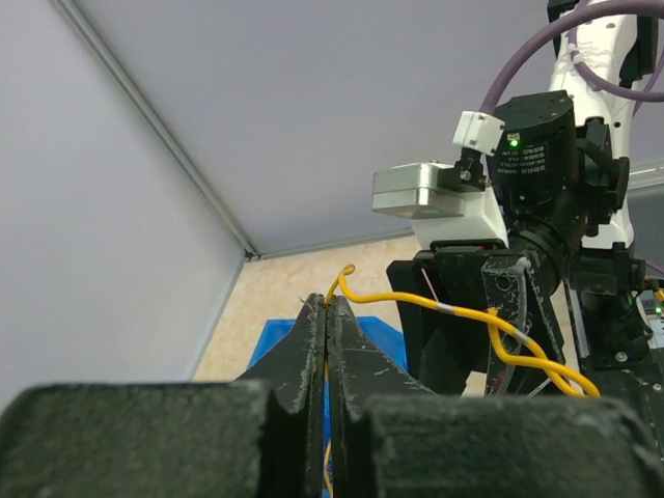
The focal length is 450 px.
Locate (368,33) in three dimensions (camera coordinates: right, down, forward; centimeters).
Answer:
(6.0, -35.7, 74.0)

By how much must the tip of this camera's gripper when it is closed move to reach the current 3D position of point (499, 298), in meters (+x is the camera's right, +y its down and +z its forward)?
(0.089, 0.007, 0.087)

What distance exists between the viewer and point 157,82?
894mm

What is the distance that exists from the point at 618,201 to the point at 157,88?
0.85 m

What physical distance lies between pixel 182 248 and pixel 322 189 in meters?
0.34

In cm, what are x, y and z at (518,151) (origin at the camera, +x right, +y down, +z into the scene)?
(11.5, -6.0, 27.7)

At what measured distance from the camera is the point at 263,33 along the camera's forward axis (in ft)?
2.55

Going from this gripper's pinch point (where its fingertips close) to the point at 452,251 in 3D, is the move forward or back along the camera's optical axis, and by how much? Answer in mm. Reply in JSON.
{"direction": "forward", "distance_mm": 113}

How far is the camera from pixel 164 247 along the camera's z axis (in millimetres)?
945

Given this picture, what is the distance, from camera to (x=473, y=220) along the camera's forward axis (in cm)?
25.0

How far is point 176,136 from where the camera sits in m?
0.98

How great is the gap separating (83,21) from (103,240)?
40.8 centimetres

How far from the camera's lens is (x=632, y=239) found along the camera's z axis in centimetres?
55.6

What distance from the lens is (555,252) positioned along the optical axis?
0.29 metres

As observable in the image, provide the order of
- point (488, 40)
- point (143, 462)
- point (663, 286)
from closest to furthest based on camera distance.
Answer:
1. point (143, 462)
2. point (663, 286)
3. point (488, 40)

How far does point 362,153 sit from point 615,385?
0.58 metres

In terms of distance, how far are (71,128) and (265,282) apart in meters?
0.50

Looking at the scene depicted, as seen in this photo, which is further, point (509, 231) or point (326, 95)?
point (326, 95)

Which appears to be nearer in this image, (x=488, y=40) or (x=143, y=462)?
(x=143, y=462)

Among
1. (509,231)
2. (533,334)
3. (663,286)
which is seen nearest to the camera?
(533,334)

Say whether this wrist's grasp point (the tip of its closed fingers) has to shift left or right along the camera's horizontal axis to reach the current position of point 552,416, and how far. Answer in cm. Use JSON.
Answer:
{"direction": "right", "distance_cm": 1.9}

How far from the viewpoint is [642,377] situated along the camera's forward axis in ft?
1.87

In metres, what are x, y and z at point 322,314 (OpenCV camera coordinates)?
(-0.003, 0.019, 0.129)

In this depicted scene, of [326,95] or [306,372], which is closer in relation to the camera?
[306,372]

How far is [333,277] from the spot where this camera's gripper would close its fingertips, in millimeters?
811

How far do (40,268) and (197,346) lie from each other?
0.37 m

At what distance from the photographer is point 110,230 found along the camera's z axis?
83.2cm
